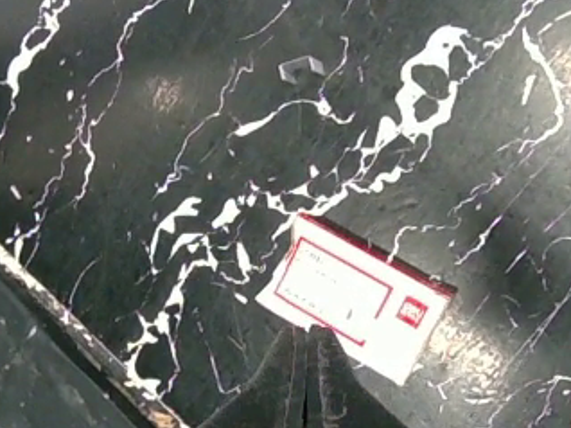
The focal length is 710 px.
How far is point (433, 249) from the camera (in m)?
0.272
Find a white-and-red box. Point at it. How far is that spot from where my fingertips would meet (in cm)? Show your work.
Where the fingertips would meet: at (308, 345), depth ≈ 14.9 cm
White-and-red box: at (336, 281), depth ≈ 27.3 cm
Ahead = object depth − fingertip depth = 27.3 − 14.9 = 12.4 cm
Right of the fingertips ≈ 1.0 cm
Down from the fingertips ≈ -0.8 cm
Straight-line distance = √(ahead² + right² + down²) = √(12.4² + 1.0² + (-0.8)²) = 12.5 cm
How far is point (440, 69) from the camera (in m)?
0.264
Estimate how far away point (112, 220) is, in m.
0.316
